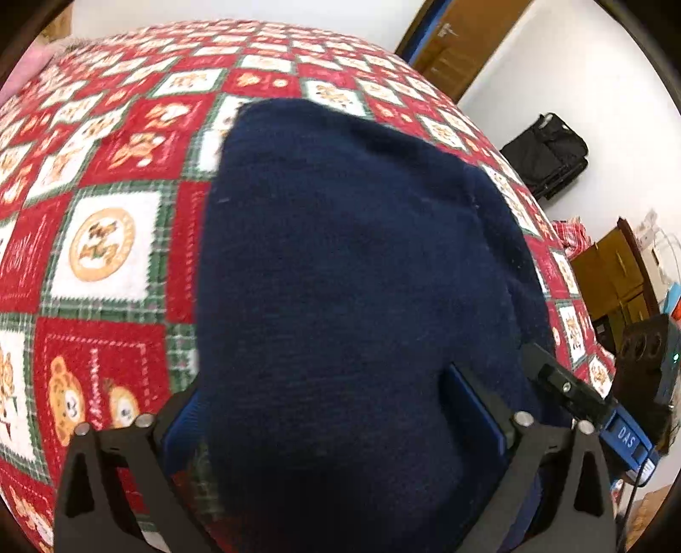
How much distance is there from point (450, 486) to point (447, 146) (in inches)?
14.11

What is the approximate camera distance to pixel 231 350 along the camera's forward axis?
0.262 ft

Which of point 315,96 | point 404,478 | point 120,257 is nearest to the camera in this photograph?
point 404,478

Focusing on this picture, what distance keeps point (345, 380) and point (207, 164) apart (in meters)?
0.161

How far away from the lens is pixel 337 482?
0.231ft

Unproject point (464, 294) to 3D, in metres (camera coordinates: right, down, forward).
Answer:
(0.074, 0.003, 0.134)

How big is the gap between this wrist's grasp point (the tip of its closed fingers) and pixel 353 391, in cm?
4.6

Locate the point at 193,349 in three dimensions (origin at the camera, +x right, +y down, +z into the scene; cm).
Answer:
(-6.2, 2.8, 10.3)

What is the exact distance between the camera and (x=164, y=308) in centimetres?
10.5

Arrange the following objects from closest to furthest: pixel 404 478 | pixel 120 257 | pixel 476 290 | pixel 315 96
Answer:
pixel 404 478, pixel 120 257, pixel 476 290, pixel 315 96

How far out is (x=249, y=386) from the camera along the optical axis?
0.250ft

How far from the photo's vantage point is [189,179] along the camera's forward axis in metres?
0.140

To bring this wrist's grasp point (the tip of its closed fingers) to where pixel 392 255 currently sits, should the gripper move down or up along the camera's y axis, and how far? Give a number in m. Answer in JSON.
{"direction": "up", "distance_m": 0.051}

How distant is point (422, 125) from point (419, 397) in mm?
342

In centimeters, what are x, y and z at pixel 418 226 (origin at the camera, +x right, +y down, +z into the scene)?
(5.0, -3.6, 14.2)

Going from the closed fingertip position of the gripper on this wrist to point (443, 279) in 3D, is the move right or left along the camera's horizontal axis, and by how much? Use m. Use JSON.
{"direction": "right", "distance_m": 0.060}

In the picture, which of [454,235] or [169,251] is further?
[454,235]

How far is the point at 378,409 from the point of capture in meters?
0.085

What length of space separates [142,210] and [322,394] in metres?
0.142

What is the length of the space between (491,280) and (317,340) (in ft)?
0.420

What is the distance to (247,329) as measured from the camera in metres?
0.083

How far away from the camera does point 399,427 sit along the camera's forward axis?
0.084m

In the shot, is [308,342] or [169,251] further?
[169,251]

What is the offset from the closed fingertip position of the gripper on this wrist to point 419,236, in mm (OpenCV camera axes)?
(49, -64, 8)

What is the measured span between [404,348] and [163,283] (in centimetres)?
11.7

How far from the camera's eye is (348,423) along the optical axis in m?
0.079

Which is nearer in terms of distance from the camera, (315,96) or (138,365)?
(138,365)
